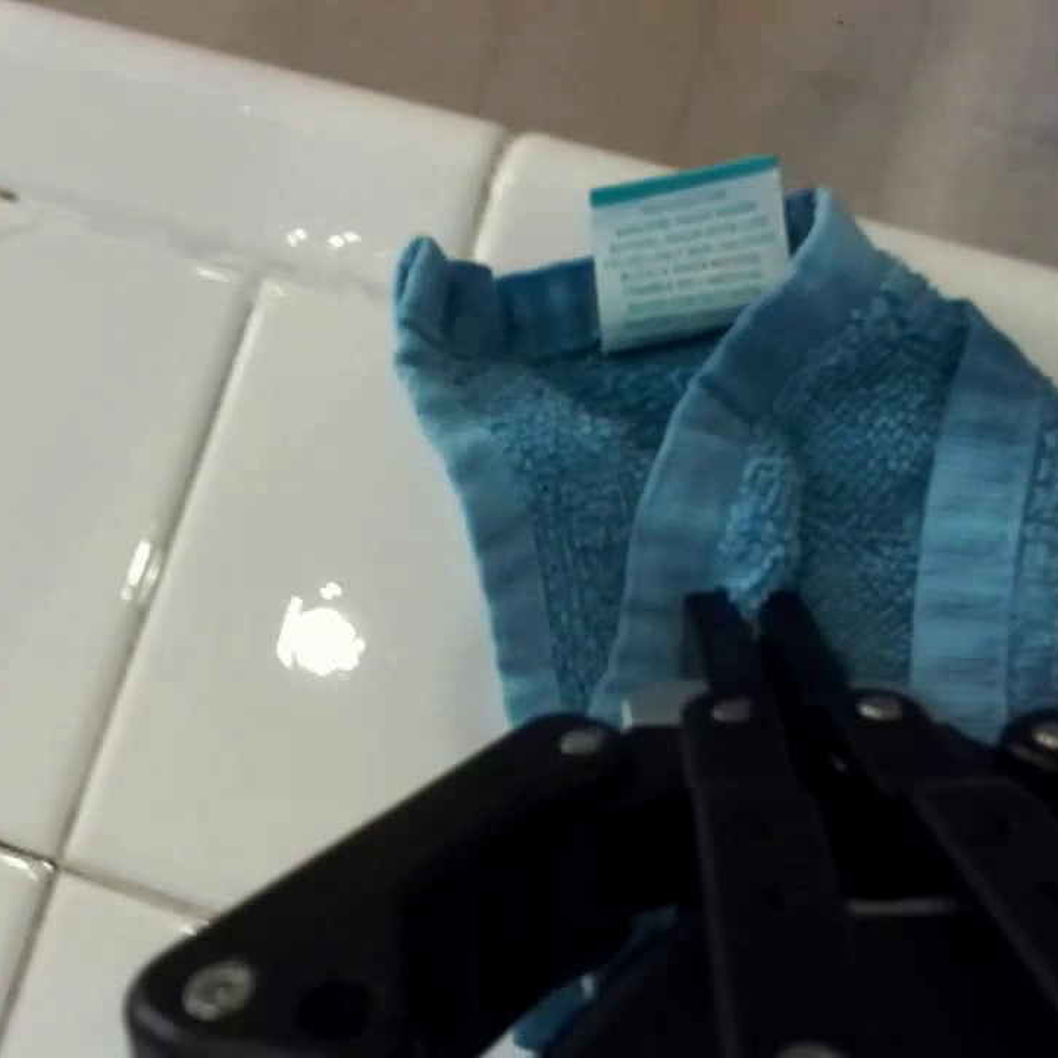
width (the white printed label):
3.2 centimeters
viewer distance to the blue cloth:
17.3 centimeters
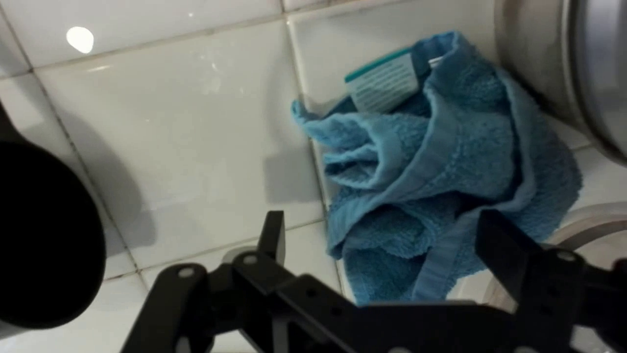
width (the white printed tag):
3.4 centimeters
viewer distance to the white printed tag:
17.5 centimeters
